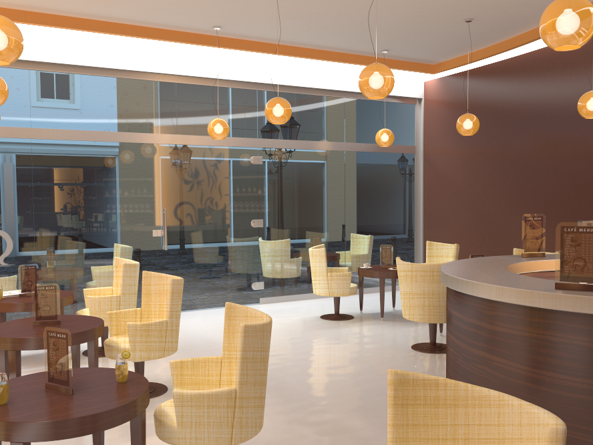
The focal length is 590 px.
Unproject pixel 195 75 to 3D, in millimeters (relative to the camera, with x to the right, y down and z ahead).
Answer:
(-1493, -2172, 8777)

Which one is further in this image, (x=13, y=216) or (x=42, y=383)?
(x=13, y=216)

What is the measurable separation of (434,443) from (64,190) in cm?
702

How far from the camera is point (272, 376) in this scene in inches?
220

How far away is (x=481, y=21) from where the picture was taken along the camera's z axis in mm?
7874

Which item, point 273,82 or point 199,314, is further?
point 273,82

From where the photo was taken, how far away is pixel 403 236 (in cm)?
1082

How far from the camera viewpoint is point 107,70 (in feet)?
27.1

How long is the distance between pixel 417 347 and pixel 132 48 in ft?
18.3

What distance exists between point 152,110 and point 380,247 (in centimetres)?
385

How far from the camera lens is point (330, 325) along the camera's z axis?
7.87 meters

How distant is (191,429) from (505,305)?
6.94ft

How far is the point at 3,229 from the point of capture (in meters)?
7.69

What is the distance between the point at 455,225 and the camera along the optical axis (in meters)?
10.2

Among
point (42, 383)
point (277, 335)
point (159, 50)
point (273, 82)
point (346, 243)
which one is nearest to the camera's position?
point (42, 383)

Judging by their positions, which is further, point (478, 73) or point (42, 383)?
point (478, 73)

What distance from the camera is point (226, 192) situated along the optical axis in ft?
30.1

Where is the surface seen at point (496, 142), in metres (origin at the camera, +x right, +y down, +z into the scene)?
(3.15, -1.26, 9.33)

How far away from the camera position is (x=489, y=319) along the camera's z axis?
396cm

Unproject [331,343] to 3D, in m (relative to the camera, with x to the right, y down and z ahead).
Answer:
(0.41, 1.40, 6.87)

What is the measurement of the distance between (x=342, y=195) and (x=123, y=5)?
469 cm

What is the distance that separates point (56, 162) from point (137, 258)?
1.71 meters

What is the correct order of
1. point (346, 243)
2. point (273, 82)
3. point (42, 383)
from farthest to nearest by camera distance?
1. point (346, 243)
2. point (273, 82)
3. point (42, 383)
